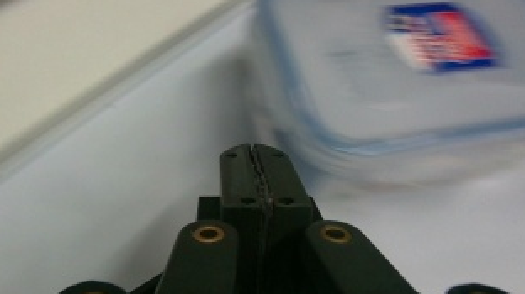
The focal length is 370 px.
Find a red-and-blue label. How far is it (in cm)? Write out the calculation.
Location: (438, 42)
Endpoints: (388, 41), (482, 33)
Size in pixels = sqrt((482 - 388)^2 + (41 - 33)^2) = 94 px
Physical size ≈ 3.6 cm
Depth = focal length * physical size / size in pixels = 370 * 3.6 / 94 = 14.2 cm
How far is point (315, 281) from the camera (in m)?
0.064
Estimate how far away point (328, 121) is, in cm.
11.8
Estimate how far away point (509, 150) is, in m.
0.125
